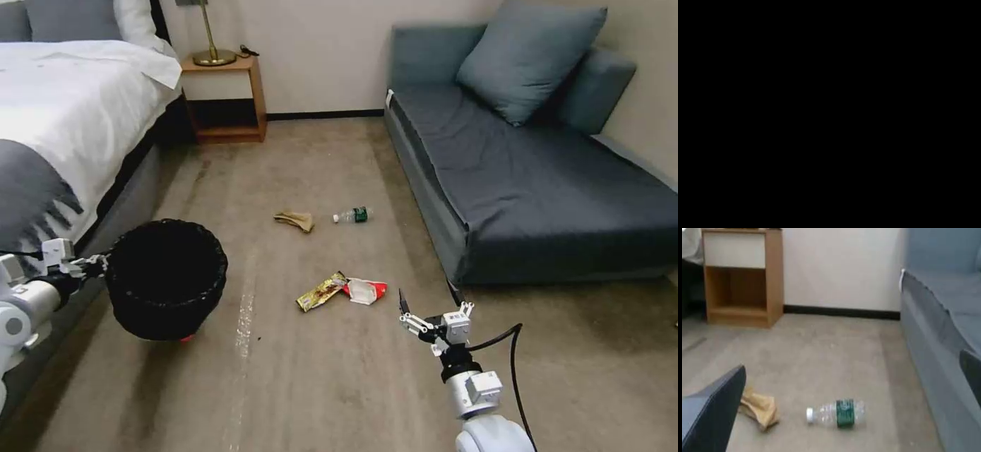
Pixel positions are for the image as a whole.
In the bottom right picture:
Q: Looking at this photo, what's the depth of pixel (749, 267)?
A: 1561mm
Q: Find the distance between pixel (873, 333) and the camera.
A: 1619mm
Q: Check whether the distance from the camera to the bottle @ (838, 413) exceeds 400mm.
A: yes
Q: Which of pixel (799, 386) and pixel (823, 430) is the camera farther from?
A: pixel (799, 386)
Q: What's the distance to pixel (884, 279) from the camera position?
A: 1824mm
Q: Pixel (921, 437) is less than 2000mm from camera, true?
A: yes
